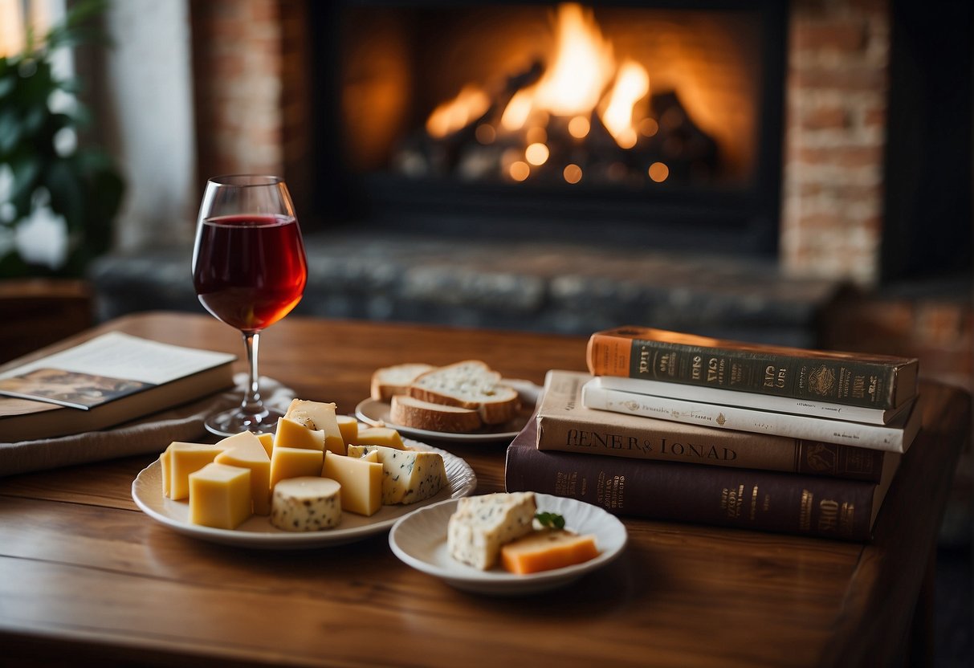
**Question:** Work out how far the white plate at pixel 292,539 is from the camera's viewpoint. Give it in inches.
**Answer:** Approximately 41.6 in.

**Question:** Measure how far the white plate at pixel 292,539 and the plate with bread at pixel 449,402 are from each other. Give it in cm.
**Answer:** Approximately 25.6 cm.

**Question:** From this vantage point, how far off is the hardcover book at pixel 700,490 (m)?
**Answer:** Approximately 1.125 m.

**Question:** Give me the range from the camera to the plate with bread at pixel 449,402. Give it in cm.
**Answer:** Approximately 128.4 cm.

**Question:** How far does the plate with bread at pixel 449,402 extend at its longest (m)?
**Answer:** Approximately 0.130 m.

